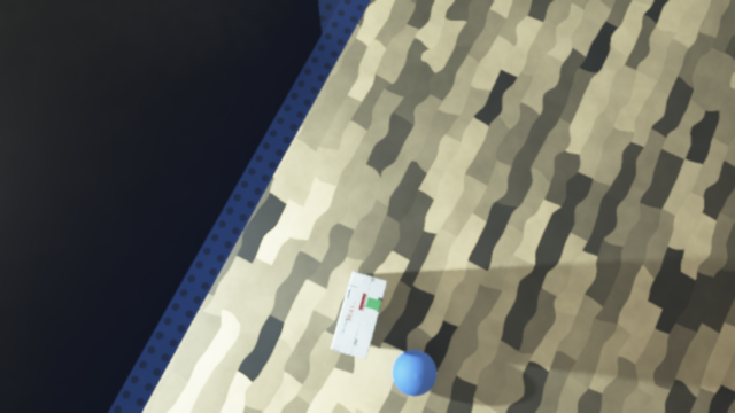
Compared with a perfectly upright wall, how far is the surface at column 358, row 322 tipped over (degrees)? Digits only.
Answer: 90
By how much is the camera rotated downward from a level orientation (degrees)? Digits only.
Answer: 81
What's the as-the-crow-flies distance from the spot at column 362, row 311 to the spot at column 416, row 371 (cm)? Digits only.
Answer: 13
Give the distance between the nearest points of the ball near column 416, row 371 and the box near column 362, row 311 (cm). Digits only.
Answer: 4
